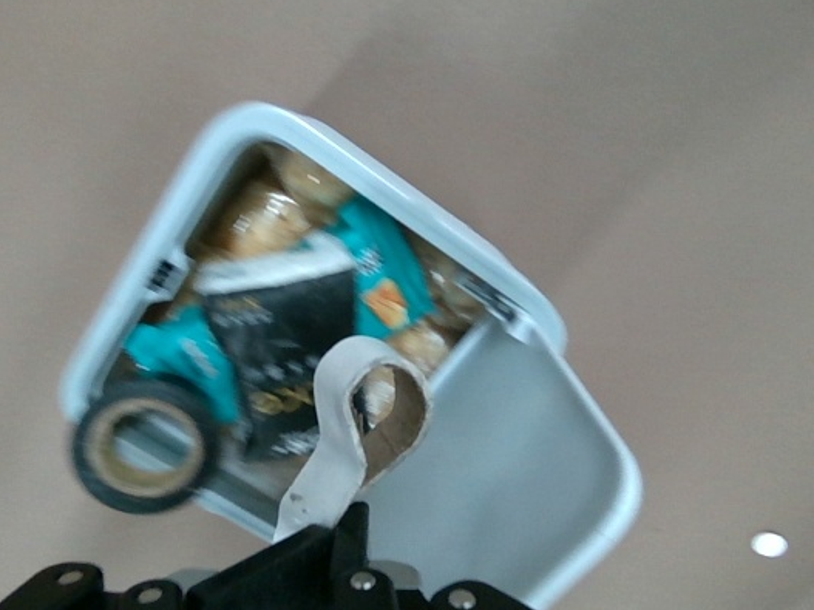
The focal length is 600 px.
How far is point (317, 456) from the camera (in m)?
0.16
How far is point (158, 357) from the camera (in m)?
0.23
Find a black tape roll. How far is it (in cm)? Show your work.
Location: (158, 422)
Opposite edges: (73, 453), (216, 439)
Size in pixels = √((216 − 73)² + (453 − 439)²) = 144 px
Real size ≈ 5.4 cm
Depth = focal length × real size / size in pixels = 600 × 5.4 / 144 = 22.5 cm
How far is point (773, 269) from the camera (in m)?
0.32
